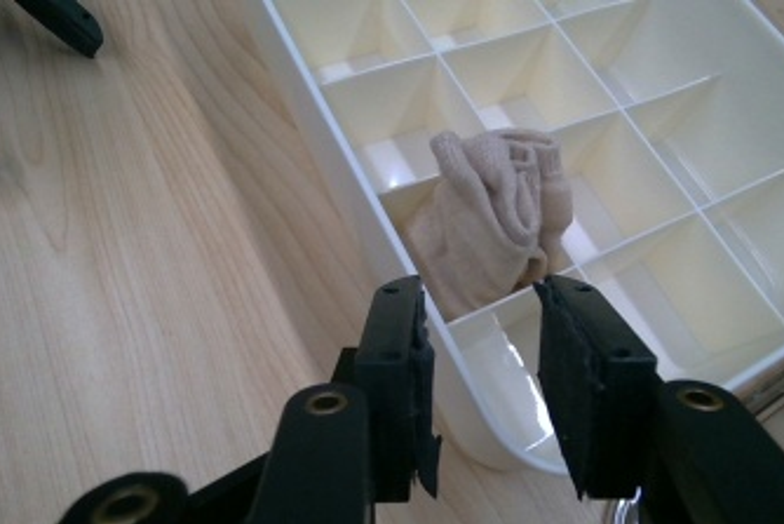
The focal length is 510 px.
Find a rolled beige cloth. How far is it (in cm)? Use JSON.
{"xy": [496, 222], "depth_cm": 16.4}
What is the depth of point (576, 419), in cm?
8.1
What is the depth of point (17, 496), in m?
0.179
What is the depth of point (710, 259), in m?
0.213
